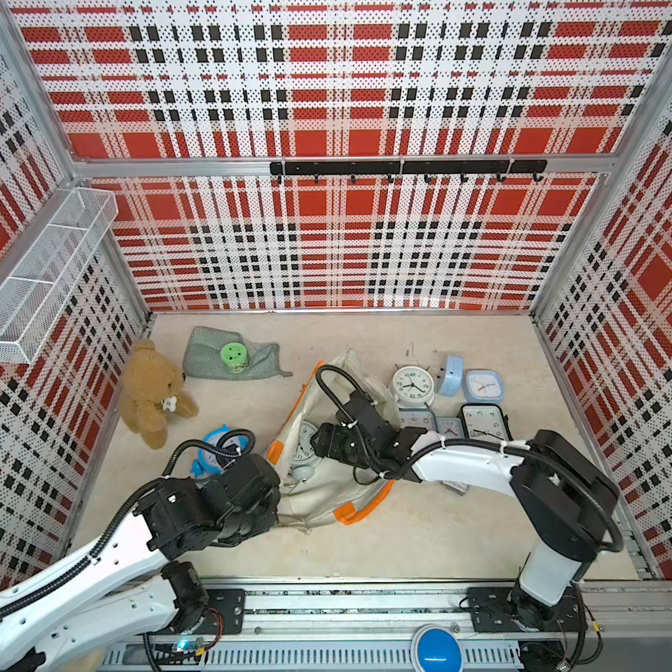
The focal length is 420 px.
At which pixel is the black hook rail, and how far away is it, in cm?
(502, 168), 89.5 cm
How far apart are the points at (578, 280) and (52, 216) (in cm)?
123.0
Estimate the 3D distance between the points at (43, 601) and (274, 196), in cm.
86.1
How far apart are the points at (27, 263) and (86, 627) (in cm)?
59.0
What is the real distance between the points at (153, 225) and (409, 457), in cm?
84.5
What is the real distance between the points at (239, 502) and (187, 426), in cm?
49.7
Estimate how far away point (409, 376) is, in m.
1.032
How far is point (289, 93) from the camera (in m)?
0.817
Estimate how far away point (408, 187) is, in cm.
97.8
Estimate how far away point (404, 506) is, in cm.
87.3
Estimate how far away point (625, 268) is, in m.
0.918
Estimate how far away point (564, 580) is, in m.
0.561
